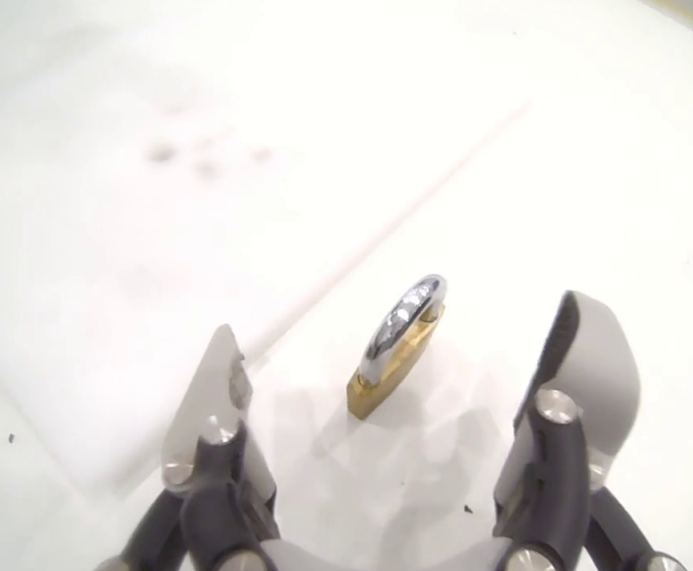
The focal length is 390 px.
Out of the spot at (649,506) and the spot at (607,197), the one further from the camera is the spot at (607,197).
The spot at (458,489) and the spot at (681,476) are 99 mm apart.
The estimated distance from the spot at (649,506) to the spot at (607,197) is 162 mm.
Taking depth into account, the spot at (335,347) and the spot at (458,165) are 125 mm apart.
